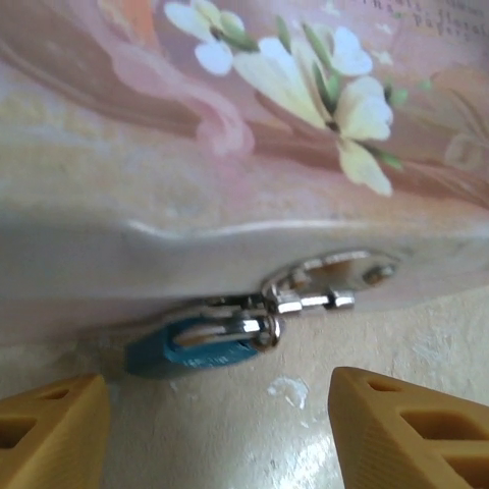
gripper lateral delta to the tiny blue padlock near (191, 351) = 0.7cm to the left.
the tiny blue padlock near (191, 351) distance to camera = 8.8cm.
